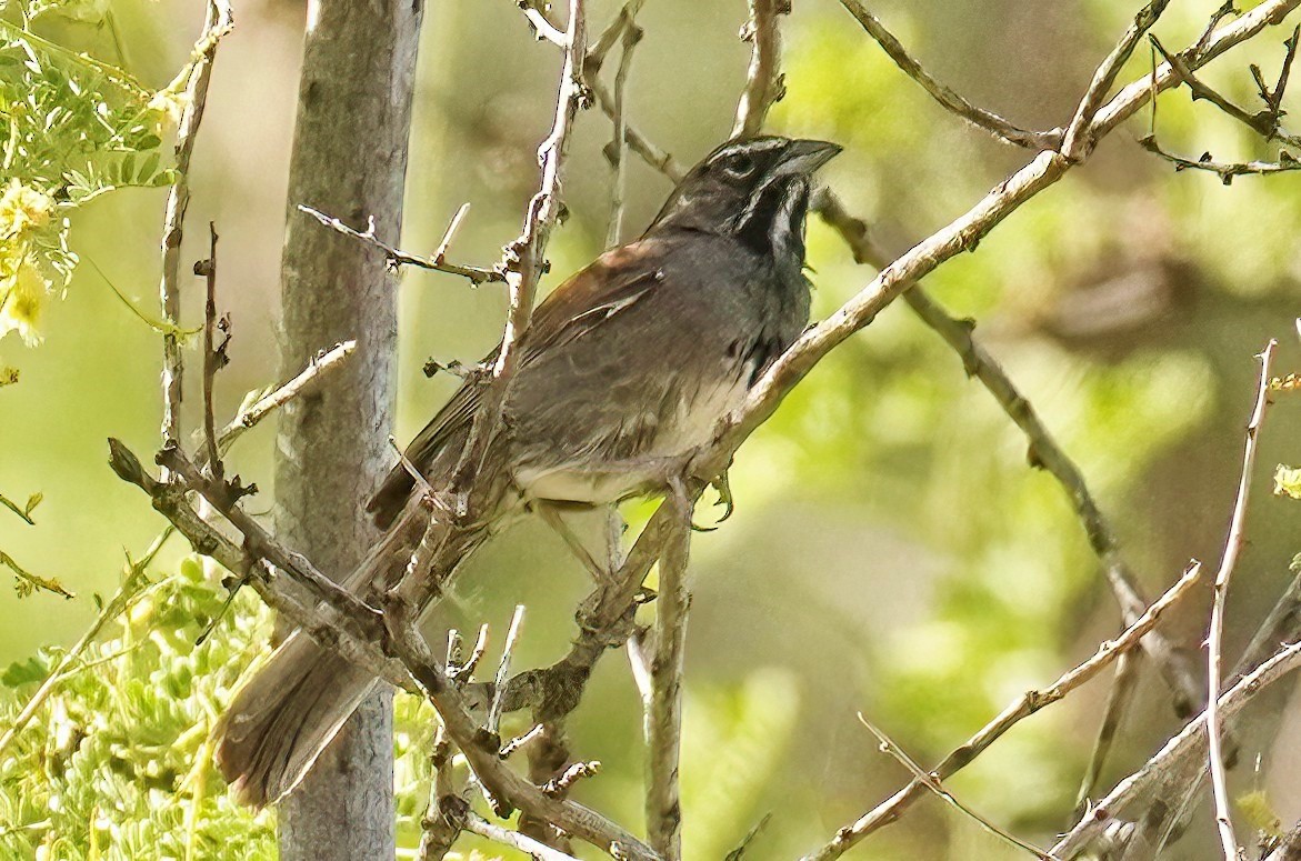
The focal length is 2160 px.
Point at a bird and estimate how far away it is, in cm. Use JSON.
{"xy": [579, 406], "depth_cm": 37.0}
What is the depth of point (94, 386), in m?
0.401
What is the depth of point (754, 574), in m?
0.413
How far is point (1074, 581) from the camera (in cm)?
40.4
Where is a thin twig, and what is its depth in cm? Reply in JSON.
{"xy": [1037, 447], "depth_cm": 39.4}
